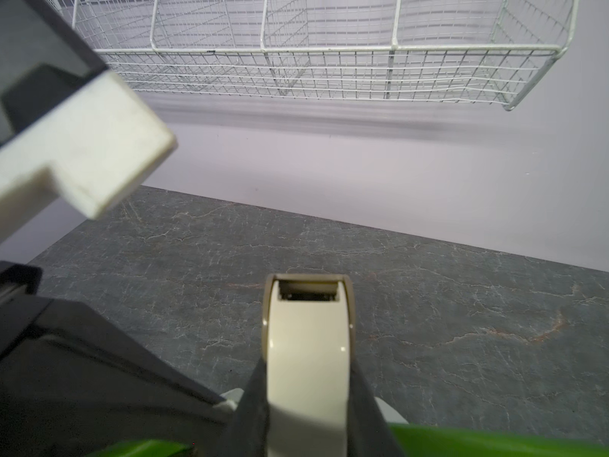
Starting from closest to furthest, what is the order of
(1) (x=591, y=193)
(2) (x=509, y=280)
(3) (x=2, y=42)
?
(3) (x=2, y=42)
(1) (x=591, y=193)
(2) (x=509, y=280)

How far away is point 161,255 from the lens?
48.2 centimetres

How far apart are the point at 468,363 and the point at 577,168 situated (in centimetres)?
27.4

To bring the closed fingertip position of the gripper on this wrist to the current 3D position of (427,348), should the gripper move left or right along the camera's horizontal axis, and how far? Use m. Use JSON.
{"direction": "right", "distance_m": 0.162}

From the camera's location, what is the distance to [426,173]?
1.317 feet

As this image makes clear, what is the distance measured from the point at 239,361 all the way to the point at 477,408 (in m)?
0.285

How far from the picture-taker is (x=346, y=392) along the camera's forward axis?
74 millimetres

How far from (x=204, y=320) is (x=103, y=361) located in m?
0.328

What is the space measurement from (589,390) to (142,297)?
0.608 m

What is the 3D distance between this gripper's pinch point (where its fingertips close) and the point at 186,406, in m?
0.041

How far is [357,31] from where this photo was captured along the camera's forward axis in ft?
1.077

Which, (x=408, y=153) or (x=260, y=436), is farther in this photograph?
(x=408, y=153)

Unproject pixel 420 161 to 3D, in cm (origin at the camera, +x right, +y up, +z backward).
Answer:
(18.0, 9.7, -39.5)

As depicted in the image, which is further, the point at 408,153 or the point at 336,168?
the point at 336,168

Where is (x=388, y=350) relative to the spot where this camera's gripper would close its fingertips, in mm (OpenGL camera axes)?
(110, -102, -246)

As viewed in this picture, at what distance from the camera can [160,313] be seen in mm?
397

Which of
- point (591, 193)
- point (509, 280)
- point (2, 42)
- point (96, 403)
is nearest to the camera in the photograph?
point (2, 42)

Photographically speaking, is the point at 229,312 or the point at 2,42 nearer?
the point at 2,42

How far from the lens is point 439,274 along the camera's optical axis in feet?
1.382

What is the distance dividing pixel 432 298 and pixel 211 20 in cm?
50.5

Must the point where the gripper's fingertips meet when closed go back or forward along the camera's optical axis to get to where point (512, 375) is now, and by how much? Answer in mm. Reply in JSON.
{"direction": "forward", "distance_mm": 218}

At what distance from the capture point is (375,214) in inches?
18.80

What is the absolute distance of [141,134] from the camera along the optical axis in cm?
5.6

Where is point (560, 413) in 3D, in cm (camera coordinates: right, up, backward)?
(28.2, -18.9, -28.7)

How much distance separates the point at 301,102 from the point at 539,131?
0.326 m

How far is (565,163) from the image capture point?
1.096 feet

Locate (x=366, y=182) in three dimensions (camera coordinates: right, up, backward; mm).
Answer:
(108, 75, -446)
